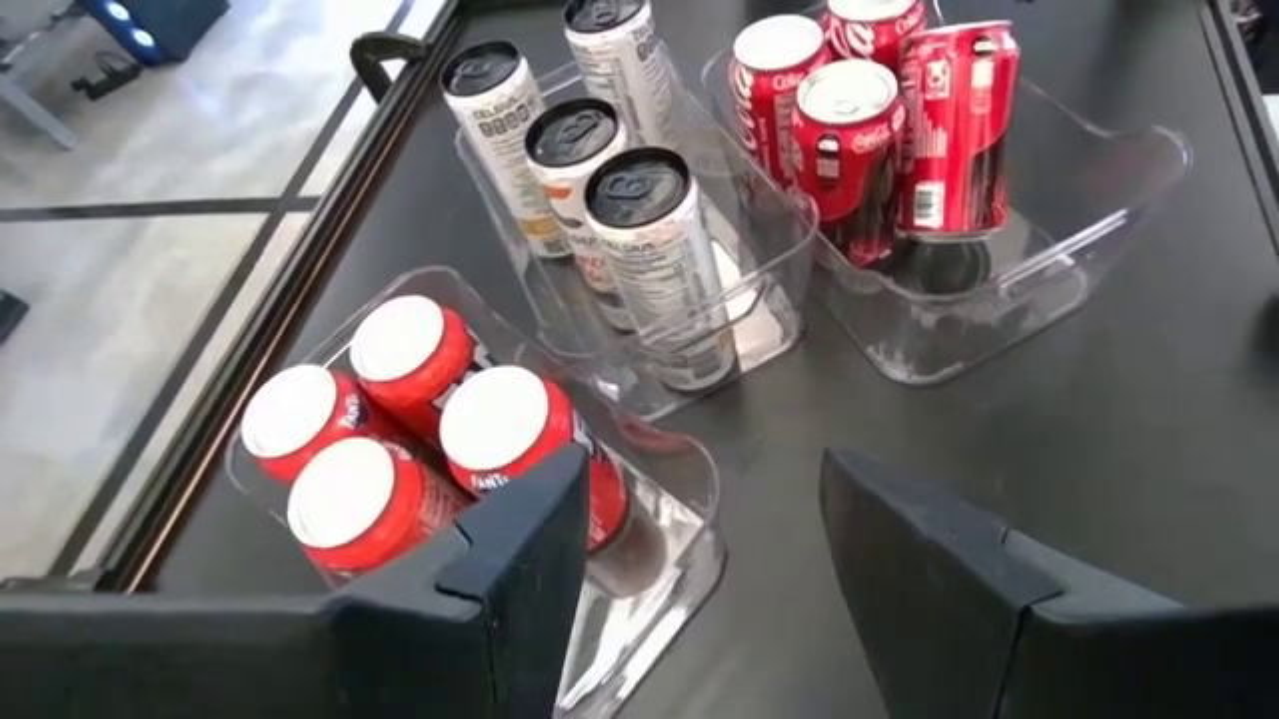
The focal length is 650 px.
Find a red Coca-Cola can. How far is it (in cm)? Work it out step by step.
Pixel: (850, 112)
Edges: (800, 163), (894, 163)
Size in pixels = 894 − 800 = 94 px
Physical size ≈ 5.1 cm
Distance from the camera = focal length × physical size / size in pixels = 650 × 5.1 / 94 = 35.3 cm
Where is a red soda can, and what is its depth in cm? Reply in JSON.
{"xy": [370, 502], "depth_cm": 29.2}
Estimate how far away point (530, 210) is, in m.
0.470
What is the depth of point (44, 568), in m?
1.566
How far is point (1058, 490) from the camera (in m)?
0.353
